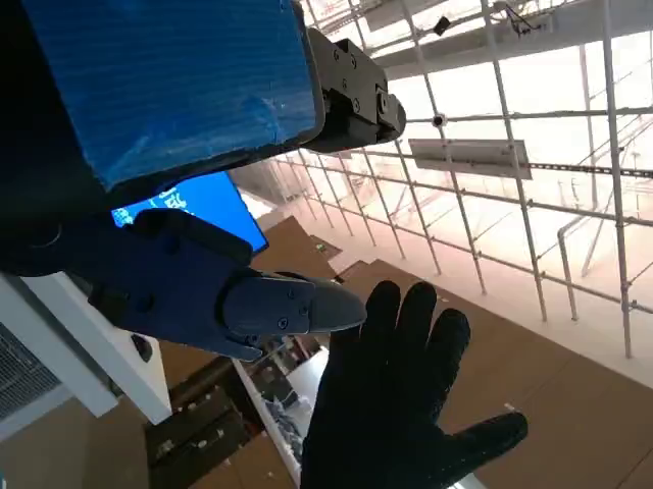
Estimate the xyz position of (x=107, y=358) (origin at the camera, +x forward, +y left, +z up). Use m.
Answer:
(0.934, 0.512, -0.262)

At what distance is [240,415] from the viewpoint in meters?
2.68

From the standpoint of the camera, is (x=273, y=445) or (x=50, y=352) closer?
(x=50, y=352)

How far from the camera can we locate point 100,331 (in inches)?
36.26

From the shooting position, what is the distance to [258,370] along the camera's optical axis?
3362 millimetres

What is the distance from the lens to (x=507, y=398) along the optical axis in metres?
1.94

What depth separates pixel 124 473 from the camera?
2235mm

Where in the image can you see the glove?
(394, 409)

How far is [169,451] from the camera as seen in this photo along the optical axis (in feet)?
8.45

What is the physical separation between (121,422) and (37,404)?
175.6 centimetres

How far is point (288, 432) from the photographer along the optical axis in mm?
2776

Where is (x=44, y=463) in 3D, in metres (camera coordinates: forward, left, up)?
(1.684, 1.192, -0.918)

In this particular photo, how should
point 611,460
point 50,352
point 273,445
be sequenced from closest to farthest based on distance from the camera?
point 50,352, point 611,460, point 273,445

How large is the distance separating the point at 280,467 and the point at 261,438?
0.26 metres

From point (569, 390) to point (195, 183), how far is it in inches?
74.47

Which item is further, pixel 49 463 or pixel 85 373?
pixel 49 463

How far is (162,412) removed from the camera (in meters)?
1.01

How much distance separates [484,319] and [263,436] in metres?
1.55
